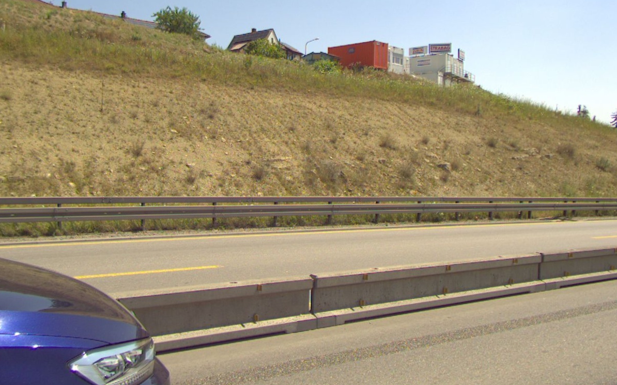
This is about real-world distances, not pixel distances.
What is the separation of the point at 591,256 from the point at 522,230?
7.10 metres

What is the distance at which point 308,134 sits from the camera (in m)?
25.0

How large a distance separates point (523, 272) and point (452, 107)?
32431 millimetres

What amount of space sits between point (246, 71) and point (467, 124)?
16.4 metres

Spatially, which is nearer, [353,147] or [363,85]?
[353,147]

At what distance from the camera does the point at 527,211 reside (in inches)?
899

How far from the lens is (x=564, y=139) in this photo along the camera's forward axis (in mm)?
39755

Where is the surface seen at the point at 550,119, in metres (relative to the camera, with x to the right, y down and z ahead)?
(20.50, -6.07, 46.07)

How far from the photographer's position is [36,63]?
20.6 metres

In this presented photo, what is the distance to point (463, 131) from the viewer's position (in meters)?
35.1

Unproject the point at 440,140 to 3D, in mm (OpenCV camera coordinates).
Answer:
(7843, -3062, 31708)

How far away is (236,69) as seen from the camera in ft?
93.5

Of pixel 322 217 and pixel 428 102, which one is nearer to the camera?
pixel 322 217

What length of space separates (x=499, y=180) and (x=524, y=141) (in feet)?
30.8

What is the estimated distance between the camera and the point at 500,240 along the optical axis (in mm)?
12776

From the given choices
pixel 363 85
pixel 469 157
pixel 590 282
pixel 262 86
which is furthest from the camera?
pixel 363 85

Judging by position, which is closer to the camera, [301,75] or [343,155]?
[343,155]

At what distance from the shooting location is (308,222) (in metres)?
15.0

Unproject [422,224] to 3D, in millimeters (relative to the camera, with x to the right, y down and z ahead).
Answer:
(3472, 938, 16313)

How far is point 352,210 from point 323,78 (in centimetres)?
1767

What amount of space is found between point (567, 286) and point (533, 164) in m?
28.3

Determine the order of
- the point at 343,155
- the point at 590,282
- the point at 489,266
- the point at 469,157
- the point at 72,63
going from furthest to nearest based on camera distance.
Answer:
the point at 469,157 → the point at 343,155 → the point at 72,63 → the point at 590,282 → the point at 489,266

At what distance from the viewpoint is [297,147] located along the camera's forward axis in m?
23.4
